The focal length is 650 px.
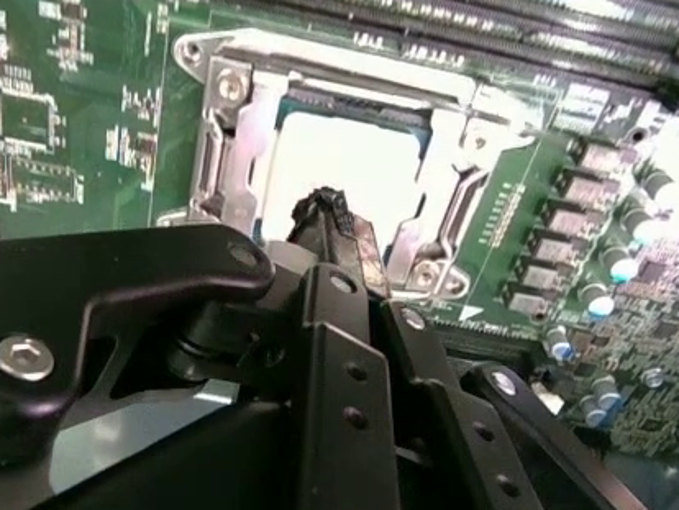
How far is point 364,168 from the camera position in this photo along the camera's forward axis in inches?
7.31

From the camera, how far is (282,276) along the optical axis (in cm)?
12.3

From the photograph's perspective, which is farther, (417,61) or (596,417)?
(596,417)

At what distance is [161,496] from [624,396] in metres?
0.220

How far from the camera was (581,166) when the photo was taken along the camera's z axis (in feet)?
0.632

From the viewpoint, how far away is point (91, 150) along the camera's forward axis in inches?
7.45

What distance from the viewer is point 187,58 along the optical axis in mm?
175

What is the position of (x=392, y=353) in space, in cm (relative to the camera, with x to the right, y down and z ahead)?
(0.9, 1.7, 11.6)

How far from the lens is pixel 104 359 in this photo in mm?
92

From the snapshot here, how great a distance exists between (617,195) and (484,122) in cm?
5.0

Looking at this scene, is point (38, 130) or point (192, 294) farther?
point (38, 130)

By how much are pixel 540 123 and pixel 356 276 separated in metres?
0.085

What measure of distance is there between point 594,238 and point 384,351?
117 mm

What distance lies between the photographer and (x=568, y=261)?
213mm

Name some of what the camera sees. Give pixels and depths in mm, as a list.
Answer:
- cpu (340, 166): 185 mm
- motherboard (12, 107): 181 mm

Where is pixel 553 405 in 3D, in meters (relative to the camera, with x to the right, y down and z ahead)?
(0.072, 0.051, 0.223)

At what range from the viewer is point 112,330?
0.089m

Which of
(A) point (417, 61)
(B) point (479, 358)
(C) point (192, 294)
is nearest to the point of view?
(C) point (192, 294)
